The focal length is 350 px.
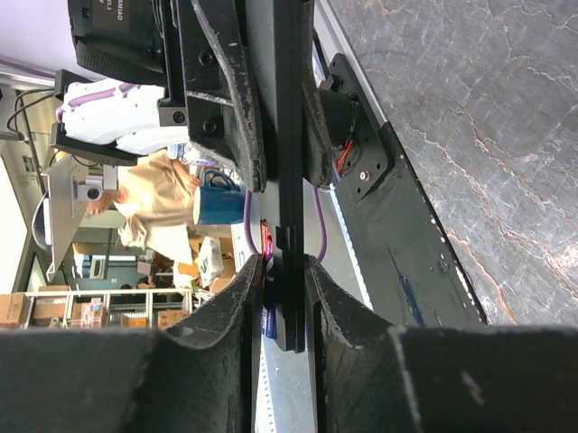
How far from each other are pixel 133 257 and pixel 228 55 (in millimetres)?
5146

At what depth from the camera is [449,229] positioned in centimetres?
28.7

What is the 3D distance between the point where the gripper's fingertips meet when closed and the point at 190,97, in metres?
0.086

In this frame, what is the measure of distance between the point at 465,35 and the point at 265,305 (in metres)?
0.277

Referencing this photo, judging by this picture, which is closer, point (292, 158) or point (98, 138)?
point (292, 158)

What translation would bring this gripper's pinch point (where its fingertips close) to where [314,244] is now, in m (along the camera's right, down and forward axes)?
(0.040, 0.020, 0.347)

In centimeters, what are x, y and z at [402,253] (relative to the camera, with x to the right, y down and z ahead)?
(10.9, 3.5, 33.3)

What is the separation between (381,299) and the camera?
35.6 centimetres

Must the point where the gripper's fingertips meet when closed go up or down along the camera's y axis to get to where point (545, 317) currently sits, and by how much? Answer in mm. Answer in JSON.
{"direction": "down", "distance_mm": 44}

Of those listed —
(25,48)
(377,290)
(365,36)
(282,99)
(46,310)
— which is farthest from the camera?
(46,310)

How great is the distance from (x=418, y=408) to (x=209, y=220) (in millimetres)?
742

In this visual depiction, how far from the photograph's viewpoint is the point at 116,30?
212 millimetres

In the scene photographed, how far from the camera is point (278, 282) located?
0.132 meters

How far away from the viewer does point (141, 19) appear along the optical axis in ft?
0.700

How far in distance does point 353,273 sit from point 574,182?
235mm

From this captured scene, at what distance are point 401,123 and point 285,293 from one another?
0.898 feet

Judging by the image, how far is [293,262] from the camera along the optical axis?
0.412 feet

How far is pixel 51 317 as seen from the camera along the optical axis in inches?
128.17

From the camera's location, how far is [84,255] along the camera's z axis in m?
4.406

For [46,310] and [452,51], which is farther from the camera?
[46,310]

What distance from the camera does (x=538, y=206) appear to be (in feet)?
0.731

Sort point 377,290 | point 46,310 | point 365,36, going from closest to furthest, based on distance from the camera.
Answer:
1. point 377,290
2. point 365,36
3. point 46,310

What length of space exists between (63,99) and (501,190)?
0.457 m

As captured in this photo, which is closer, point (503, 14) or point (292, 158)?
point (292, 158)

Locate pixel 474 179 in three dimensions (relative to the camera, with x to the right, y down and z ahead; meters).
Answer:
(0.143, -0.029, 0.268)

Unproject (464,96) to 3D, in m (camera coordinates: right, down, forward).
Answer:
(0.142, -0.097, 0.280)

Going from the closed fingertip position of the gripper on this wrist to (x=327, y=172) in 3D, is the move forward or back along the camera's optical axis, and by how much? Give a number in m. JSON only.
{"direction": "back", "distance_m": 0.038}
